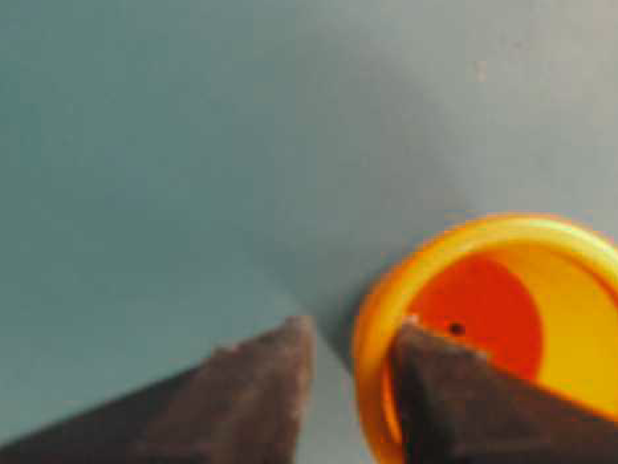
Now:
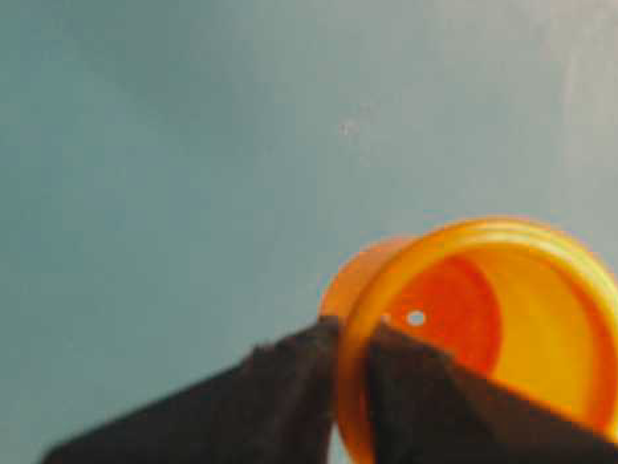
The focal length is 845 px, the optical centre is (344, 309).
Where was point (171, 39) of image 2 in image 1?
out of view
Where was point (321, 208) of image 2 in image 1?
[439, 184]
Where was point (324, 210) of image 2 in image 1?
[443, 187]
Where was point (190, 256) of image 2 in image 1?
[230, 251]
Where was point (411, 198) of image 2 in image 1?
[577, 175]
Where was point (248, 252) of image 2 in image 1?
[322, 248]
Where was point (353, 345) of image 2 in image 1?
moved
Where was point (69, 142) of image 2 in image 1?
[44, 58]
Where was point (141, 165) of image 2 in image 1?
[158, 100]
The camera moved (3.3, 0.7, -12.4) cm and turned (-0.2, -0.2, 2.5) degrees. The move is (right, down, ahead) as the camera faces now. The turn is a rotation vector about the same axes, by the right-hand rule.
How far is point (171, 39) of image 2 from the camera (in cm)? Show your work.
Match in image 1: out of view, so can't triangulate
Depth ≈ 32.7 cm
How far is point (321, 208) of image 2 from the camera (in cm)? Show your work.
Match in image 1: (439, 184)
Lens distortion: small
Corrected for the turn = (439, 184) rotated by (0.2, 0.2, -2.5) degrees = (436, 177)
Parallax in x = 436 - 321 = 115 px
Pixels from centre = 436 - 344 = 92 px
Depth = (focal length * move right - pixels from centre * move ahead) / parallax = (845 * 3.3 - 92 * (-12.4)) / 115 = (2788.5 - (-1140.8)) / 115 = 3929.3 / 115 = 34.2 cm
